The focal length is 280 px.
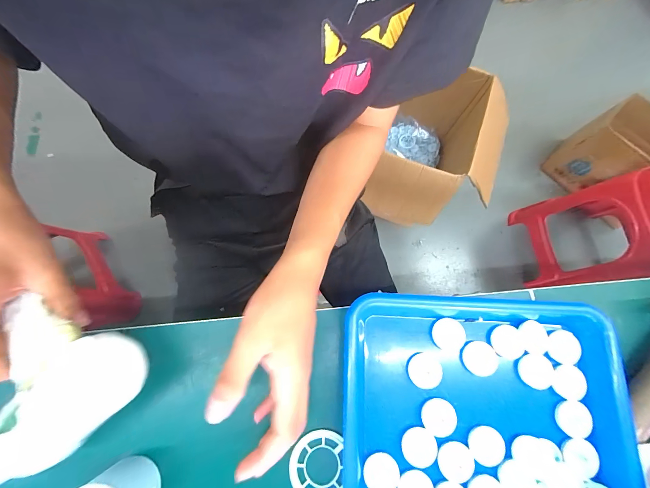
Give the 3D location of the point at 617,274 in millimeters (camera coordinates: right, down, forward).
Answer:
(810, 84, 771)

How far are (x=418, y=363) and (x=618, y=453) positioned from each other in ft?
0.595

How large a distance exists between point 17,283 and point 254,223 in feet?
0.904

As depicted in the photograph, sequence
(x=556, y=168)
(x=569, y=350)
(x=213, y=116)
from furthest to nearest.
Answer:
(x=556, y=168)
(x=569, y=350)
(x=213, y=116)

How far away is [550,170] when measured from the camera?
1157 mm

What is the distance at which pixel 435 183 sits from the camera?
0.722 metres

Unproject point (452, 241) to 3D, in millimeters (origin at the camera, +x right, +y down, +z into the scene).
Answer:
(497, -8, 1089)

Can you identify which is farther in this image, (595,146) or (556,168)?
(556,168)

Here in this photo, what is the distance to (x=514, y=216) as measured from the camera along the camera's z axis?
3.640ft

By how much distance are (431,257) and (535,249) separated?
36.0 centimetres

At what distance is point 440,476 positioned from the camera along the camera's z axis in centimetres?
25.0

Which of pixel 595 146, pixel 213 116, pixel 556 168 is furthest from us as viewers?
pixel 556 168

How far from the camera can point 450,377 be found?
27.4 centimetres

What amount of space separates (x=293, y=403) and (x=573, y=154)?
1.376 meters

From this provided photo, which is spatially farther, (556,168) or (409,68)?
(556,168)

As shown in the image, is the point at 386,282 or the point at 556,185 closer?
the point at 386,282

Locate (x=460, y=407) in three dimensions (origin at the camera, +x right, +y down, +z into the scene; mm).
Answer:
(129, 156, 265)

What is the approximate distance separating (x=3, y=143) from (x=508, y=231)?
1.348 m

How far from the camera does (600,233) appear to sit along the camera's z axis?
1.154m

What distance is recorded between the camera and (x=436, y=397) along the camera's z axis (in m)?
0.268

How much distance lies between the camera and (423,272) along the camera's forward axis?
1058mm

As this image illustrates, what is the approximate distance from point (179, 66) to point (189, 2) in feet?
0.139

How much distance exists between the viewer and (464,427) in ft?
0.857
